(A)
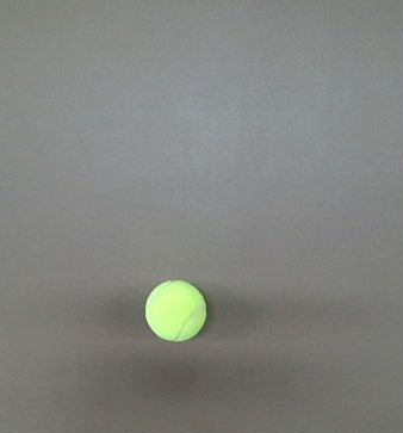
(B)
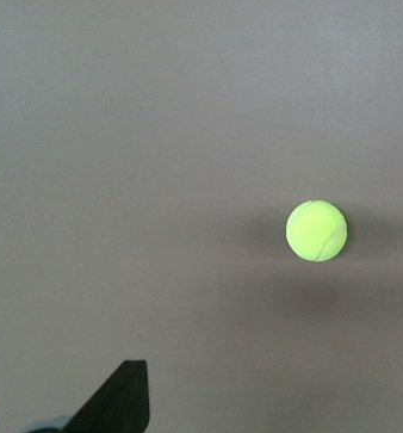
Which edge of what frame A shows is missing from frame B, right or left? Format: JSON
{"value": "right"}

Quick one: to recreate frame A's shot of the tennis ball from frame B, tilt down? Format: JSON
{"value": "no"}

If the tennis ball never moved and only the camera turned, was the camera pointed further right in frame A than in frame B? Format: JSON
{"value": "yes"}

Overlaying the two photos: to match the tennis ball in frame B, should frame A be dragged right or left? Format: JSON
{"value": "right"}

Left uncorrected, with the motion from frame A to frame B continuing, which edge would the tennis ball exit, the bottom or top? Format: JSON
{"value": "top"}

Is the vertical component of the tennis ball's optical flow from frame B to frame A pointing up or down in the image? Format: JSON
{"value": "down"}

